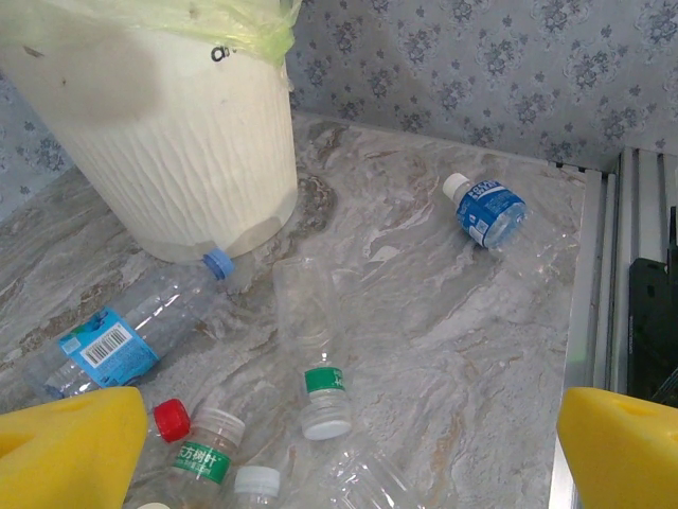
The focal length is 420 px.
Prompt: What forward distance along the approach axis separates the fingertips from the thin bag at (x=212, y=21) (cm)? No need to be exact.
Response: Only counting the approach direction, the thin bag at (x=212, y=21) is forward of the fingertip plane by 26 centimeters.

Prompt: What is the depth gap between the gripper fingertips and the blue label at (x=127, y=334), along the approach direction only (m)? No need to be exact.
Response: The blue label at (x=127, y=334) lies ahead of the gripper tips, along the gripper axis, by 0.22 meters.

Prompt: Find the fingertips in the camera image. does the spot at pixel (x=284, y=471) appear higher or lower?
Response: The spot at pixel (x=284, y=471) is lower in the camera image.

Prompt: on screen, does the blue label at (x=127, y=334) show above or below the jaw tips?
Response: The blue label at (x=127, y=334) appears above the jaw tips in the picture.

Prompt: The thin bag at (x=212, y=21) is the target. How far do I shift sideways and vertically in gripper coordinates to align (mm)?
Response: Aligning the claw with the thin bag at (x=212, y=21) in the gripper's frame takes 98 millimeters to the left and 95 millimeters up.

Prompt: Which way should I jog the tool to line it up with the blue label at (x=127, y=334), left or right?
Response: To line up with the blue label at (x=127, y=334), the gripper must shift left.

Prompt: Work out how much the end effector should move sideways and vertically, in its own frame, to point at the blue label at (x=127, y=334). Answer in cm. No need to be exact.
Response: The sideways and vertical offset from the gripper's axis to the blue label at (x=127, y=334) is 19 centimeters to the left and 14 centimeters down.

